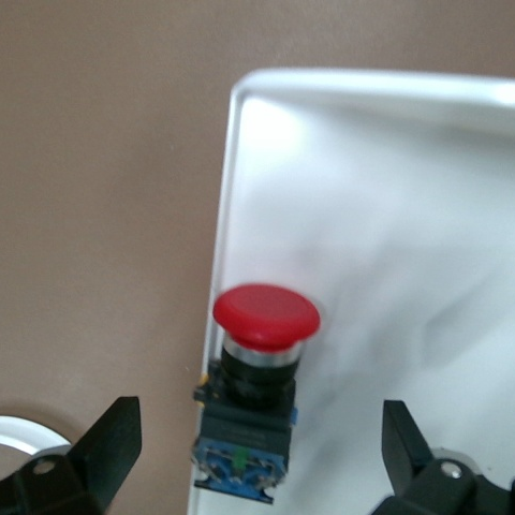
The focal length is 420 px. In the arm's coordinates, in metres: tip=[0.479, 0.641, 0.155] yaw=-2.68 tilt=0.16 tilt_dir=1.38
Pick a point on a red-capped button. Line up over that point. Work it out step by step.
Red-capped button: at (266, 317)
Going straight down, the gripper lands at: (276, 364)
Error right in the picture ≈ -0.005 m
Error up in the picture ≈ 0.021 m
Picture right, in the arm's axes = (cos(yaw), sin(yaw)) = (cos(-2.68), sin(-2.68)) = (-0.895, -0.445)
Picture up, in the arm's axes = (-sin(yaw), cos(yaw)) = (0.445, -0.895)
Move = error right * picture right + error up * picture up = -0.005 * (-0.895, -0.445) + 0.021 * (0.445, -0.895) = (0.014, -0.017) m
Target = tip + move = (0.479, 0.641) + (0.014, -0.017) = (0.493, 0.624) m
Distance to move = sqrt(0.014^2 + (-0.017)^2) = 0.022 m
Lined up already (within 0.02 m)? 0.022 >= 0.02, so no
